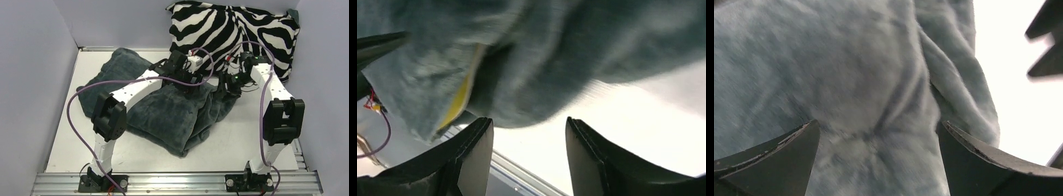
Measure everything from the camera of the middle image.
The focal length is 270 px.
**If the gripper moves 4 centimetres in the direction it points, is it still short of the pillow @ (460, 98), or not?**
yes

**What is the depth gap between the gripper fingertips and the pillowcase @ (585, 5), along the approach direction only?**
approximately 8.3 centimetres

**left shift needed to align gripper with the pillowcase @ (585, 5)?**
no

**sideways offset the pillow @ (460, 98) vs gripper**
left by 6.3 centimetres

